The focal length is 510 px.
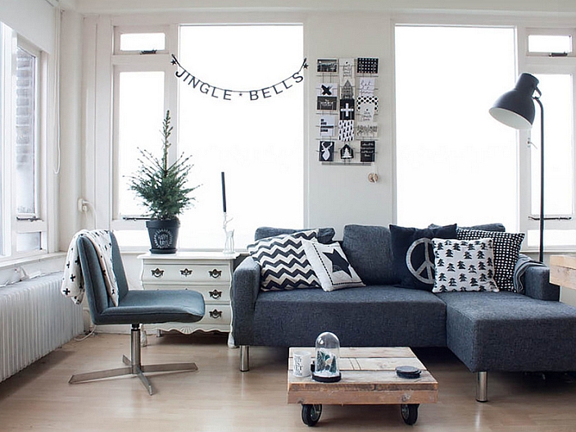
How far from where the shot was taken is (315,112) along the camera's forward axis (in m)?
3.95

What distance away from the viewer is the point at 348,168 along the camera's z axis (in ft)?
12.9

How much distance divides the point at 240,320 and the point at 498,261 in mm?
1731

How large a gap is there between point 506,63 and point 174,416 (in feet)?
11.7

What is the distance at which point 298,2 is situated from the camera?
389cm

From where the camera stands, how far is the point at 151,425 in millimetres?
2326

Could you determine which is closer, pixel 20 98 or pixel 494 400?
pixel 494 400

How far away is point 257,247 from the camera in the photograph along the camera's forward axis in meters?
3.51

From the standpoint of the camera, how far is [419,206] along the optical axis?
4.03m

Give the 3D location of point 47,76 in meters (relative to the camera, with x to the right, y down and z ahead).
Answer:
(-1.78, -1.03, 3.80)

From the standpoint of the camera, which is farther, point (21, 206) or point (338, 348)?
point (21, 206)

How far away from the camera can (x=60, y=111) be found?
3.96 m

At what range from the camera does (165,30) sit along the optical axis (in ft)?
13.4

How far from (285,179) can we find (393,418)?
2126 mm

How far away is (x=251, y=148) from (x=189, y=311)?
5.55ft

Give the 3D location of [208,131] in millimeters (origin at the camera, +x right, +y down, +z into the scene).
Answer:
(-635, -675, 4096)

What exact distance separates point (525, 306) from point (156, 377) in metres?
2.12

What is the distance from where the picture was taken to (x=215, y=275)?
11.7ft

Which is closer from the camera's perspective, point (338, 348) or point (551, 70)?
point (338, 348)

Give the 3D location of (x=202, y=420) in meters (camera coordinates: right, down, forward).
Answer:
(-0.40, 0.95, 2.39)

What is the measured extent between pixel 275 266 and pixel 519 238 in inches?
64.4
